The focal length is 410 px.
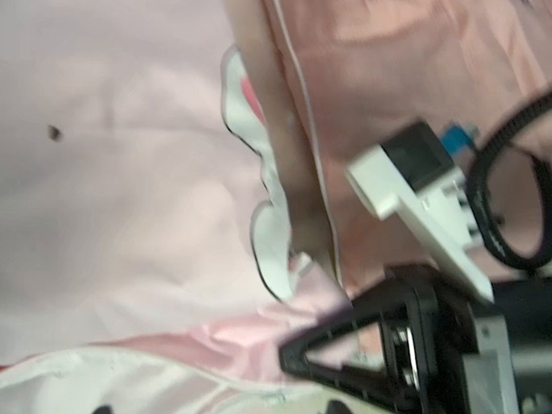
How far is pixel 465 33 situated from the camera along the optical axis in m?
0.317

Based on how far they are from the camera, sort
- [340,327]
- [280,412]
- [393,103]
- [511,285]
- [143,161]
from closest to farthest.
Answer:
[143,161] < [511,285] < [340,327] < [393,103] < [280,412]

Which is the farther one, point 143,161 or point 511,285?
point 511,285

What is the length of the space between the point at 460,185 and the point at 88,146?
185 mm

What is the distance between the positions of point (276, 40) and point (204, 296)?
20.9 centimetres

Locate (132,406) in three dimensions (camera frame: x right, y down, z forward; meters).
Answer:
(-0.083, 0.106, 0.236)

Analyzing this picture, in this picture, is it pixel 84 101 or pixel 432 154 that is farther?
pixel 432 154

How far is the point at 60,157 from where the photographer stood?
15.4 centimetres

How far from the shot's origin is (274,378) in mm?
246

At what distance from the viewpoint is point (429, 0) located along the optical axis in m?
0.309

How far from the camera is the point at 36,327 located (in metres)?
0.152

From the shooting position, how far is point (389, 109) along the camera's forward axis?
0.297m

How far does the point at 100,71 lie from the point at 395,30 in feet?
0.727

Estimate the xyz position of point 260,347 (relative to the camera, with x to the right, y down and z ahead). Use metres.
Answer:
(-0.011, 0.074, 0.240)

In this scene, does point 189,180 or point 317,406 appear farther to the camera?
point 317,406

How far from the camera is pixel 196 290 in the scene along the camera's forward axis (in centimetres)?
19.0

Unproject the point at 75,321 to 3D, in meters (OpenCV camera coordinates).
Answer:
(-0.081, 0.043, 0.159)

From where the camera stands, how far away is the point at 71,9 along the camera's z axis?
163mm

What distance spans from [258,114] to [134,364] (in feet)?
0.462

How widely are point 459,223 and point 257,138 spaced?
112mm

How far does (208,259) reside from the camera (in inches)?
7.63

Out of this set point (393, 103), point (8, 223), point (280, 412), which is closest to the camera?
point (8, 223)

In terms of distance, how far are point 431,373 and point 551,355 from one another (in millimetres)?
51
